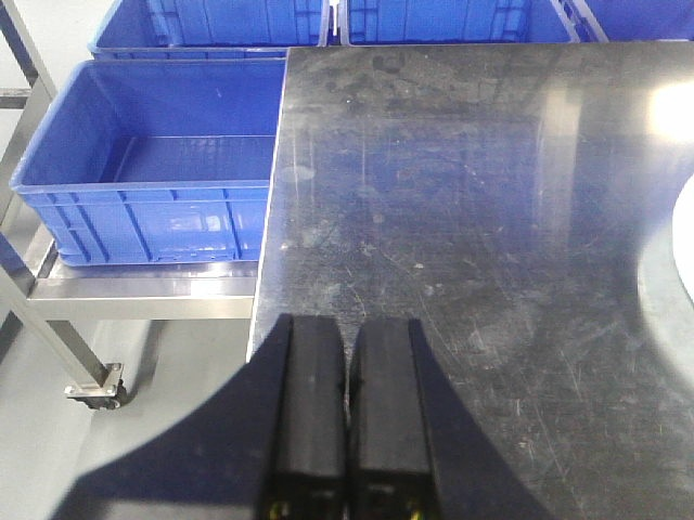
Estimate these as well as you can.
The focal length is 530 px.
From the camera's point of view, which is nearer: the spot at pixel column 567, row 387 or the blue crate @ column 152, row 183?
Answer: The spot at pixel column 567, row 387 sits closer.
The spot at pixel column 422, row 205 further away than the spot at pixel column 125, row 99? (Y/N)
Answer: N
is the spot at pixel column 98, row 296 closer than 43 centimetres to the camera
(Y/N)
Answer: N
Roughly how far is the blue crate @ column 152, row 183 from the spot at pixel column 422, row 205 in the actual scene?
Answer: Best guess: 47.3 centimetres.
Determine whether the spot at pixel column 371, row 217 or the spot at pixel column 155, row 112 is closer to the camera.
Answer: Closer: the spot at pixel column 371, row 217
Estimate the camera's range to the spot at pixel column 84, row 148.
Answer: Approximately 91.3 centimetres.
